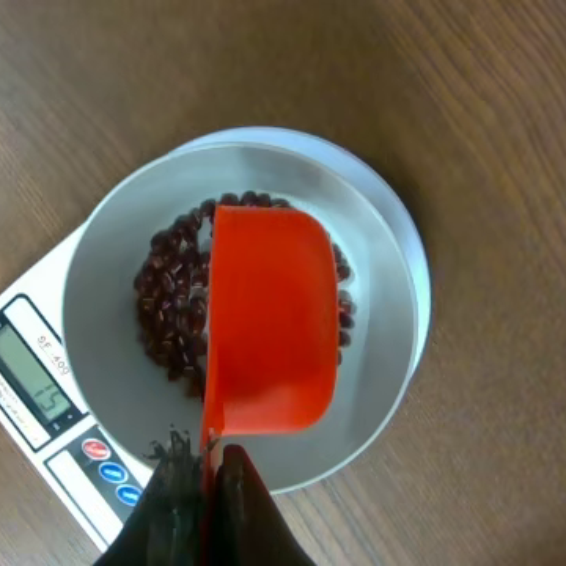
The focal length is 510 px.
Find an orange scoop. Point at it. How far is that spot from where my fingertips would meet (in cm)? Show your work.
Where the fingertips would meet: at (212, 469), depth: about 9.5 cm
Orange scoop: at (272, 288), depth: about 11.6 cm
Forward = object depth - fingertip depth = 11.6 - 9.5 = 2.1 cm
Right of the fingertips: about 1.4 cm
Down from the fingertips: about -3.3 cm
Total distance = sqrt(forward^2 + right^2 + down^2) = sqrt(2.1^2 + 1.4^2 + (-3.3)^2) = 4.2 cm
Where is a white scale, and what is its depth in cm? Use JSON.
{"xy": [7, 346], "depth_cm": 25.7}
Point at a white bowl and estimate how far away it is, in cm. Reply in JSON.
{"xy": [140, 403], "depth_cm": 20.2}
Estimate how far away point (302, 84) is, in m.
0.239
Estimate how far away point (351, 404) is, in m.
0.184
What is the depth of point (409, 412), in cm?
25.0
